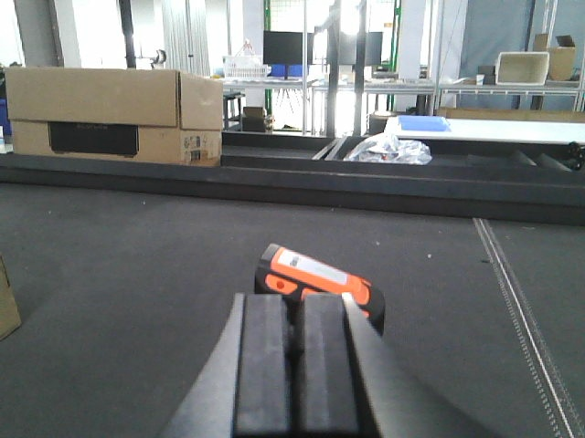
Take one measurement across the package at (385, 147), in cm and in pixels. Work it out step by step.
True size ≈ 27.7 cm
Endpoints: (355, 146), (428, 149)
Size in pixels = sqrt((428 - 355)^2 + (149 - 146)^2) = 73 px
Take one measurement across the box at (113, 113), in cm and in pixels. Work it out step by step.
True size ≈ 21.8 cm
Endpoints: (112, 158), (115, 69)
Size in pixels = sqrt((115 - 112)^2 + (158 - 69)^2) = 89 px
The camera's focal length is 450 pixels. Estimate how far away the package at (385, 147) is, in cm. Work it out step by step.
Distance from the camera = focal length * true size / size in pixels = 450 * 27.7 / 73 = 170.8 cm
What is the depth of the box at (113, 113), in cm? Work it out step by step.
Distance from the camera = focal length * true size / size in pixels = 450 * 21.8 / 89 = 110.2 cm
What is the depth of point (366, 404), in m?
0.079
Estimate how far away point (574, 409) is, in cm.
45.0
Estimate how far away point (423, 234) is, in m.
0.870
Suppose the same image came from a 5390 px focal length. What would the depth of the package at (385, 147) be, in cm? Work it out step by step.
Distance from the camera = focal length * true size / size in pixels = 5390 * 27.7 / 73 = 2045.2 cm
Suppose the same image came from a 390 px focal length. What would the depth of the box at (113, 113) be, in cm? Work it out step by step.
Distance from the camera = focal length * true size / size in pixels = 390 * 21.8 / 89 = 95.5 cm
